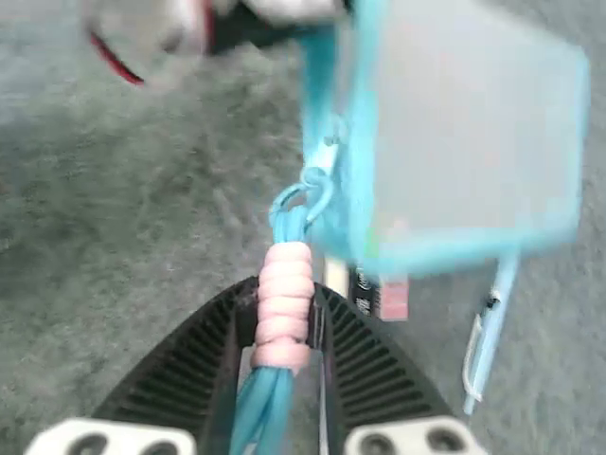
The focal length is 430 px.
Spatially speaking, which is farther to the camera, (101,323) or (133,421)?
(101,323)

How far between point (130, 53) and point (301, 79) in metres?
0.097

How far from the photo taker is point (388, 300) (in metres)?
0.251

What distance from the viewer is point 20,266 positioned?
21.7 cm

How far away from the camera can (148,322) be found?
0.226 m

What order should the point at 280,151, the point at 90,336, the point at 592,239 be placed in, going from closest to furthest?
the point at 90,336
the point at 280,151
the point at 592,239

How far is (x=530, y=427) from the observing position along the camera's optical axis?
26.8cm

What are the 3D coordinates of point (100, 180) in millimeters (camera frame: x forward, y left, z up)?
(229, 113, 25)

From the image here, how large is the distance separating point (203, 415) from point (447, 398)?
216 millimetres

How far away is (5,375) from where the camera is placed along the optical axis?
210mm

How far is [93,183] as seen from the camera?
228mm

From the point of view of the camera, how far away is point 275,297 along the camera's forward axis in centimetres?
12.2

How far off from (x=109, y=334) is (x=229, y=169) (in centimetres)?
10.8

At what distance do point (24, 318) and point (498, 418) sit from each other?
274 millimetres

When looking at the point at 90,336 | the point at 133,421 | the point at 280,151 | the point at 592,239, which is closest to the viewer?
the point at 133,421

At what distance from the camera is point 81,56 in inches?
9.17

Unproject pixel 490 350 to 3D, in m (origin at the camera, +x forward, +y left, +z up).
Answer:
(0.268, -0.111, -0.076)

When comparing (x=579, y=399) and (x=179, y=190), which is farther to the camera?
(x=579, y=399)

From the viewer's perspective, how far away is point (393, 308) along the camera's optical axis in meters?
0.246

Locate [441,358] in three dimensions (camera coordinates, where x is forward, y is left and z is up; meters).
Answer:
(0.260, -0.079, -0.079)

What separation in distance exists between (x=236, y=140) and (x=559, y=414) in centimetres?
26.6

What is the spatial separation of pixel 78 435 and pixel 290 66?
23.1 centimetres
